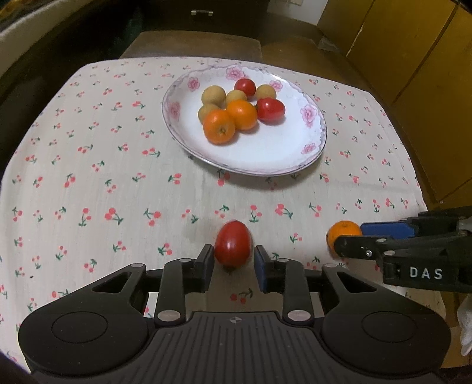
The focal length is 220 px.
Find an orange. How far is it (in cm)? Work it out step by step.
Pixel: (218, 124)
Edge pixels: (215, 109), (222, 143)
Apparent span = sqrt((222 - 215)**2 + (143 - 109)**2) = 35 px
Actual span ~ 3.5 cm
Distance from the camera = focal length * actual span / apparent span = 220 * 3.5 / 35 = 22.0 cm
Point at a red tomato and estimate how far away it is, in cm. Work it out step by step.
Pixel: (233, 239)
Edge pixels: (230, 267), (235, 220)
Apparent span = sqrt((235 - 230)**2 + (267 - 220)**2) = 47 px
Actual span ~ 3.7 cm
Distance from the camera = focal length * actual span / apparent span = 220 * 3.7 / 47 = 17.3 cm
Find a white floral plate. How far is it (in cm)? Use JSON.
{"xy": [286, 147], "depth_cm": 24.1}
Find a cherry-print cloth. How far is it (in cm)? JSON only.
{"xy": [100, 192], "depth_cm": 18.3}
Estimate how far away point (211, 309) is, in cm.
16.0
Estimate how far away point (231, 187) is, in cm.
21.4
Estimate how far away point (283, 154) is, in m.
0.234
